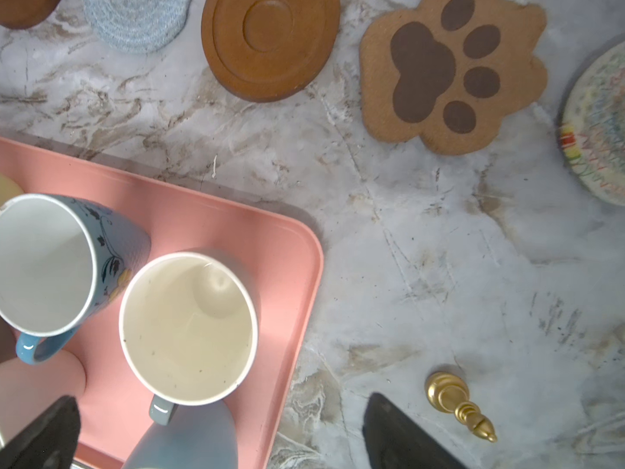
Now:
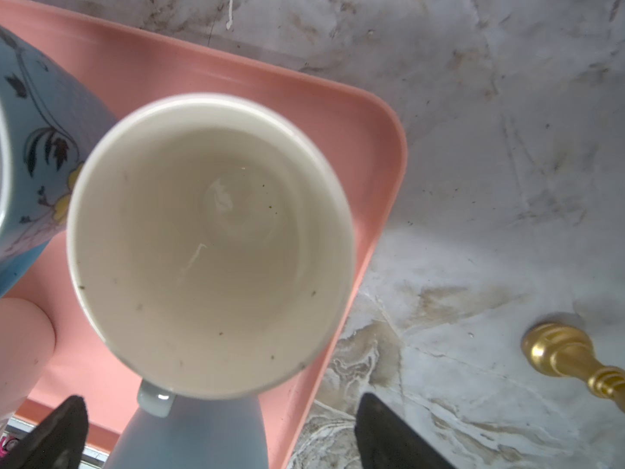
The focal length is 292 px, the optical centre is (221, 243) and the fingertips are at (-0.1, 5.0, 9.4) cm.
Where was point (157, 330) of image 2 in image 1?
[162, 366]
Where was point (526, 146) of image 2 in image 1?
[402, 251]
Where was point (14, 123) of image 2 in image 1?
[99, 258]
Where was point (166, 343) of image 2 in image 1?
[168, 374]
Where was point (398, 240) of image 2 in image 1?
[329, 311]
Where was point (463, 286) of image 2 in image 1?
[377, 344]
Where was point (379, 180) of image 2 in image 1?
[310, 272]
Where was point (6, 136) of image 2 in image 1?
[95, 265]
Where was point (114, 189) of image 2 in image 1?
[143, 287]
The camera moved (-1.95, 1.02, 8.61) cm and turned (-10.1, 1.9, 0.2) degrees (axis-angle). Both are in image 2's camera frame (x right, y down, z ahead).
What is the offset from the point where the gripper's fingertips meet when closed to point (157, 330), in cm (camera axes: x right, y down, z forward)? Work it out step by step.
Match in image 1: (162, 366)
Lens distortion: small, but non-square pixels can throw off triangulation
Depth ~ 10.4 cm
Right of the camera ~ -2.3 cm
Down from the camera ~ 2.9 cm
From the fingertips = (right, down, depth) - fingertips = (-2.3, 2.9, 10.4) - (-0.1, 5.0, 9.4) = (-2.2, -2.1, 1.0) cm
Between the fingers? no
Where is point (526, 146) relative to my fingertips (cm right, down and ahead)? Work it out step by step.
Match in image 1: (402, 251)
Lens distortion: small
With the camera's turn undone = (402, 251) rotated by (10.1, -1.9, -0.2) degrees = (391, 199)
Shift in x = 391 - 526 = -135 px
Pixels from centre = 391 - 221 = 170 px
Depth = (focal length * move right - pixels from centre * move ahead) / shift = (292 * (-1.95) - 170 * 8.61) / (-135) = (-569.4 - 1463.7) / (-135) = -2033.1 / (-135) = 15.1 cm
Right of the camera ~ 15.8 cm
Down from the camera ~ -4.7 cm
From the fingertips = (right, down, depth) - fingertips = (15.8, -4.7, 15.1) - (-0.1, 5.0, 9.4) = (15.9, -9.7, 5.7) cm
Between the fingers? no
